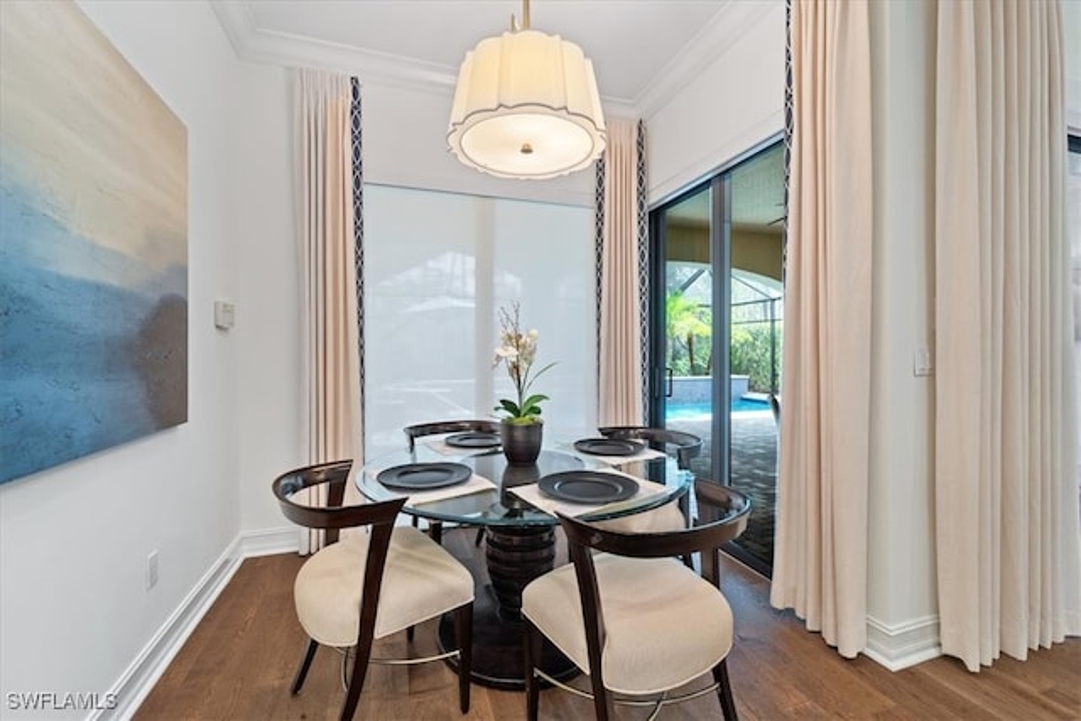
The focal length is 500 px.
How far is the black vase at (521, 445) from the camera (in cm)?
209.6
